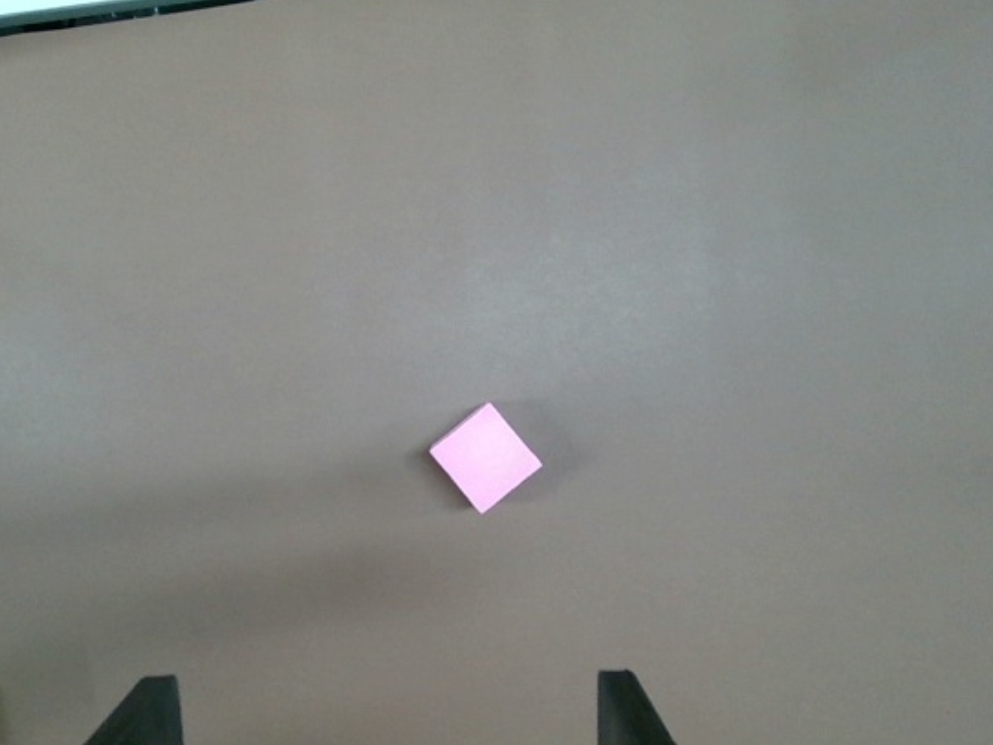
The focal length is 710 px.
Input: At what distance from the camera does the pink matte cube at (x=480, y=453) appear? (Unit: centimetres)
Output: approximately 53.5 cm
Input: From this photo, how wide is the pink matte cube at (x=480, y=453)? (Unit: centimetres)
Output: approximately 5.9 cm
